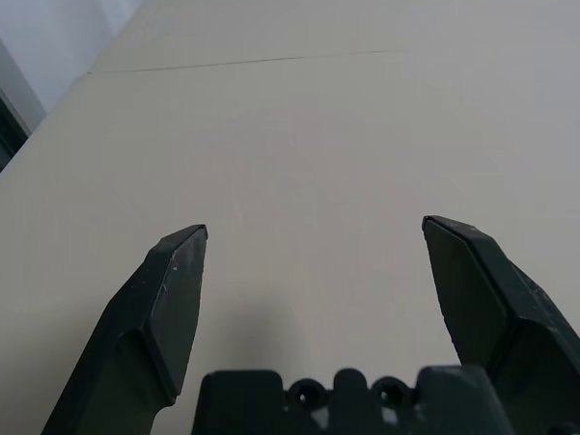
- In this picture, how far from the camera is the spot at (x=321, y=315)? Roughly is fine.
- Around 0.19 m.
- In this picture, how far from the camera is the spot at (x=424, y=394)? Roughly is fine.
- Around 0.06 m.
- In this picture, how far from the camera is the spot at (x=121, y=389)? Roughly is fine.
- Around 0.07 m.
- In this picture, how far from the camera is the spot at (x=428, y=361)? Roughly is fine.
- Around 0.17 m.
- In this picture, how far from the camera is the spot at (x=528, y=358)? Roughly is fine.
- Around 0.08 m.
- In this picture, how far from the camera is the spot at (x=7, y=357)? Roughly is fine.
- Around 0.18 m.
